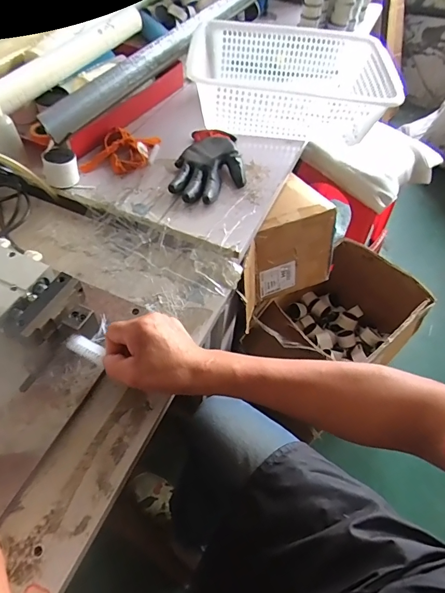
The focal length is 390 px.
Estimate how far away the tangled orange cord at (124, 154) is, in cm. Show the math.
Endpoints: (79, 169), (160, 139)
Real size ≈ 15.1 cm
Size in the image = √((160 − 79)² + (169 − 139)²) = 86 px
Depth = focal length × real size ÷ size in the image = 390 × 15.1 ÷ 86 = 68.5 cm
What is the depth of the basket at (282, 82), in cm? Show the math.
Endpoints: (186, 74), (405, 95)
Real size ≈ 44.2 cm
Size in the image = √((405 − 186)² + (95 − 74)²) = 220 px
Depth = focal length × real size ÷ size in the image = 390 × 44.2 ÷ 220 = 78.4 cm
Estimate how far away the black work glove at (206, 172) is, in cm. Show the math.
Endpoints: (169, 183), (245, 183)
Real size ≈ 13.2 cm
Size in the image = 245 − 169 = 76 px
Depth = focal length × real size ÷ size in the image = 390 × 13.2 ÷ 76 = 67.7 cm
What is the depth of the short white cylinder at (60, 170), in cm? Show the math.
Endpoints: (60, 145), (60, 189)
Real size ≈ 7.0 cm
Size in the image = 189 − 145 = 44 px
Depth = focal length × real size ÷ size in the image = 390 × 7.0 ÷ 44 = 62.0 cm
